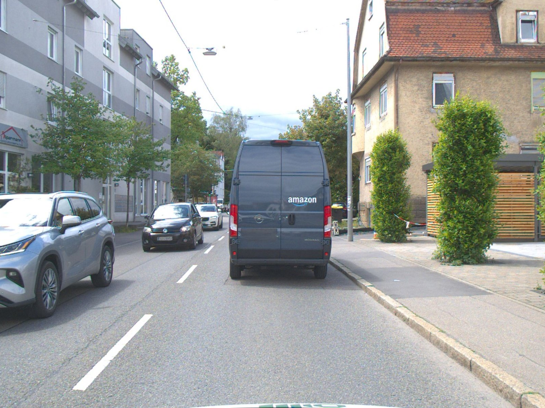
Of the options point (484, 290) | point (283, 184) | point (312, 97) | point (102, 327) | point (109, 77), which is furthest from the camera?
point (312, 97)

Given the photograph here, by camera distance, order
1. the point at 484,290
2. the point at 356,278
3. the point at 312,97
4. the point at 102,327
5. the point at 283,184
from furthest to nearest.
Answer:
the point at 312,97 → the point at 356,278 → the point at 283,184 → the point at 484,290 → the point at 102,327

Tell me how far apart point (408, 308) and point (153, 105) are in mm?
36621

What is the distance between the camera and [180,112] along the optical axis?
232 ft

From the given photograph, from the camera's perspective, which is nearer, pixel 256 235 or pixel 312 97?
pixel 256 235

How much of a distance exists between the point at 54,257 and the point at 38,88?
722 inches

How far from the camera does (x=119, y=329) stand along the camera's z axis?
22.4 feet

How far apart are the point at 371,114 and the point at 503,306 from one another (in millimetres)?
25060

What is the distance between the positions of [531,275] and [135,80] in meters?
31.9

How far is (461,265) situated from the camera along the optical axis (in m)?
12.1

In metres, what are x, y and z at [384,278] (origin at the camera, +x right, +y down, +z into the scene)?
(2.18, 1.39, 10.69)

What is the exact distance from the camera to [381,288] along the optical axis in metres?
9.57

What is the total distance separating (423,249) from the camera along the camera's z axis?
1628 centimetres

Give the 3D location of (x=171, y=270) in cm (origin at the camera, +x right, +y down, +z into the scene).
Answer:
(-235, 148, 1281)

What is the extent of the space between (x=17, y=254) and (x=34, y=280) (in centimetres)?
40

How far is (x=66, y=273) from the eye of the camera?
8201 millimetres

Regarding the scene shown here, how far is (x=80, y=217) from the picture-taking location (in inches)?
354

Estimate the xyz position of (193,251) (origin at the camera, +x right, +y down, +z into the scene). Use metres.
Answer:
(-2.54, 1.47, 17.68)

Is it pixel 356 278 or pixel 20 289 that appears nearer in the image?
pixel 20 289

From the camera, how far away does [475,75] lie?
87.9 ft

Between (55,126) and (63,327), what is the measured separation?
68.9 feet

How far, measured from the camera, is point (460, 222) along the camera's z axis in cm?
1283

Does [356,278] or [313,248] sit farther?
[356,278]
